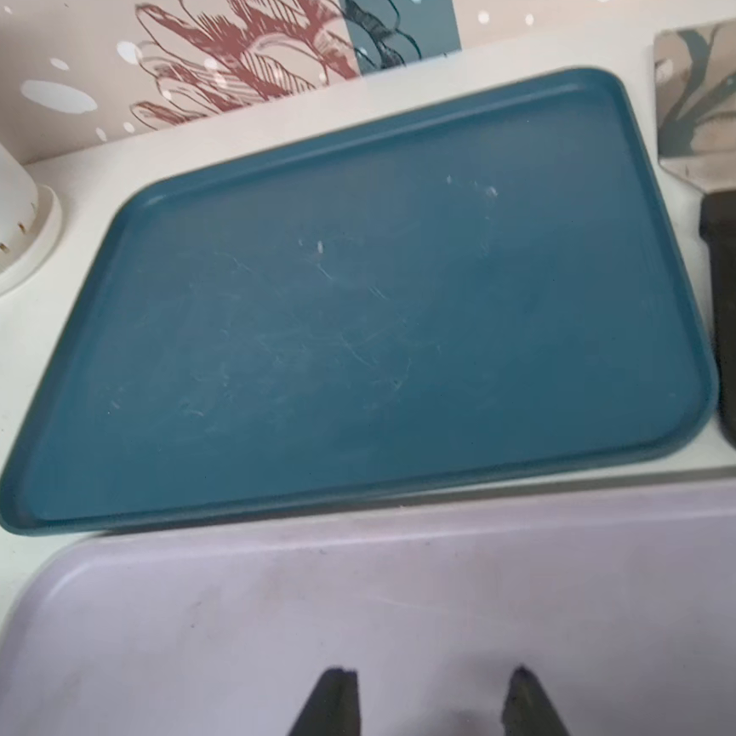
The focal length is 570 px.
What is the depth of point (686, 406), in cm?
24.7
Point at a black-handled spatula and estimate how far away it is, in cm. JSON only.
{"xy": [713, 71], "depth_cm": 34.7}
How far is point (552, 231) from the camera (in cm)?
32.0
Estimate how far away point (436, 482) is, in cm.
25.7
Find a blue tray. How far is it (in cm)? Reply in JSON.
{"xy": [396, 305], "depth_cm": 32.2}
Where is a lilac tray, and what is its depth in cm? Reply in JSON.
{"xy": [730, 624], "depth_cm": 20.1}
